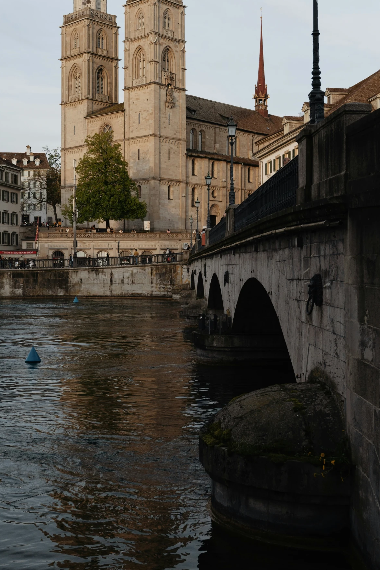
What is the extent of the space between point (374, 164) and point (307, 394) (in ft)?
9.23

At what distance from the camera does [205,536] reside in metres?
8.41

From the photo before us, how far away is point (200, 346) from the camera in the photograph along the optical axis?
22.1 m

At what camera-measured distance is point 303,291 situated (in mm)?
9144

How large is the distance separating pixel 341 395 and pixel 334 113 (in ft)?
9.47

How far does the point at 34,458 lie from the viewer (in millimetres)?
12052

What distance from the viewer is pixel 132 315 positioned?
45.4m

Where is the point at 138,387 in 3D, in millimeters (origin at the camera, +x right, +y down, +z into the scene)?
(-1358, 2681, 19164)

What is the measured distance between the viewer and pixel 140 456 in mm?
12062

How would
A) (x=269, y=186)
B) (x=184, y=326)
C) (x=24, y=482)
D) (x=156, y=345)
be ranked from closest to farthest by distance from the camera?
1. (x=24, y=482)
2. (x=269, y=186)
3. (x=156, y=345)
4. (x=184, y=326)

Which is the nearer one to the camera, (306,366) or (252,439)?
(252,439)

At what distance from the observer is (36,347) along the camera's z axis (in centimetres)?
2851

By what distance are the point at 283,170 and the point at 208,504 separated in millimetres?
5271

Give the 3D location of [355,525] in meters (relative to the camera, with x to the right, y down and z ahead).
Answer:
(1.57, 2.27, 6.95)

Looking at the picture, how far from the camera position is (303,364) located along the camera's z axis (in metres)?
9.25

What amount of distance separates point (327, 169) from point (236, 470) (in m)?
3.32

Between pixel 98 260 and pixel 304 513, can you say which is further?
pixel 98 260

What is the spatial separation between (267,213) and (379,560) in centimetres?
832

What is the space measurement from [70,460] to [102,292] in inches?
2200

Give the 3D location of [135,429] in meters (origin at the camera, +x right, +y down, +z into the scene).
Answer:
(-1.06, 2.78, 14.17)

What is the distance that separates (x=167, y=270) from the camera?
65638mm

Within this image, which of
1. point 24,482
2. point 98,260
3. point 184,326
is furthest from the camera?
point 98,260

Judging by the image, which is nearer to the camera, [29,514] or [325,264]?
[325,264]
